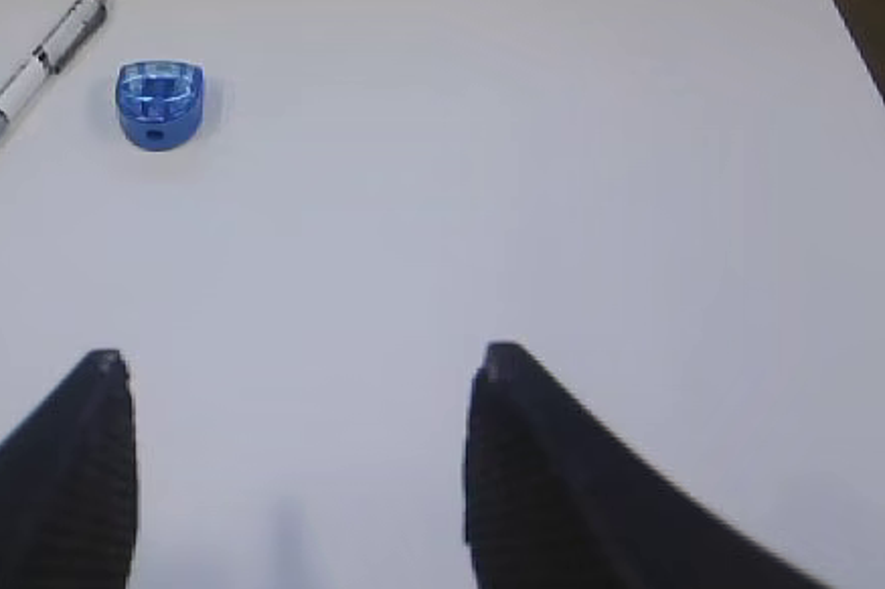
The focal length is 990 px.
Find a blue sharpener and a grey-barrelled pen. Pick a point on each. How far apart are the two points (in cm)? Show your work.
Blue sharpener: at (161, 94), depth ≈ 42.7 cm
Grey-barrelled pen: at (88, 13), depth ≈ 46.5 cm
Offset in the image plane ≈ 5.7 cm
Depth offset = 46.5 − 42.7 = 3.8 cm
Straight-line distance = √(offset in the image plane² + depth offset²) = √(5.7² + 3.8²) = 6.9 cm
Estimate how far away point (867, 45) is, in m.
1.434
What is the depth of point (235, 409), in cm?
35.2
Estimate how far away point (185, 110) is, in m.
0.415
